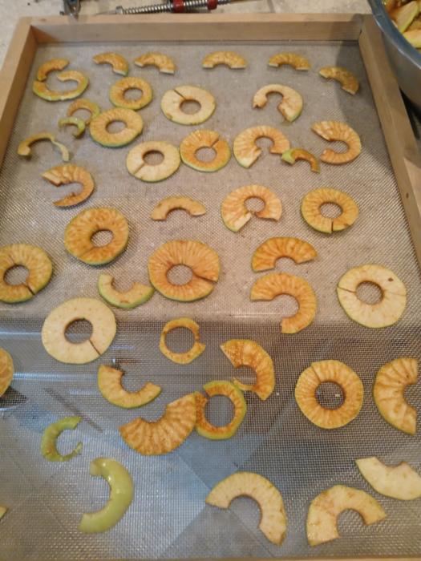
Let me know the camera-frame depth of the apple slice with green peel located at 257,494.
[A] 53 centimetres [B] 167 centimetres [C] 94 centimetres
A
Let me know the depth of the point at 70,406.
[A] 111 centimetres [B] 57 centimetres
B
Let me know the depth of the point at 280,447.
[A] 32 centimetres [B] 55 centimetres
B
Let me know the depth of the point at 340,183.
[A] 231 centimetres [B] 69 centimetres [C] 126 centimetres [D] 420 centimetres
B
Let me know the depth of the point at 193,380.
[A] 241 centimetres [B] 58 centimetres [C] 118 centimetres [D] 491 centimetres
B
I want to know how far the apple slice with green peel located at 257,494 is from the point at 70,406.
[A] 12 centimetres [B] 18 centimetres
B
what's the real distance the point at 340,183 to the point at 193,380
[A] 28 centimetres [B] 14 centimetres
A
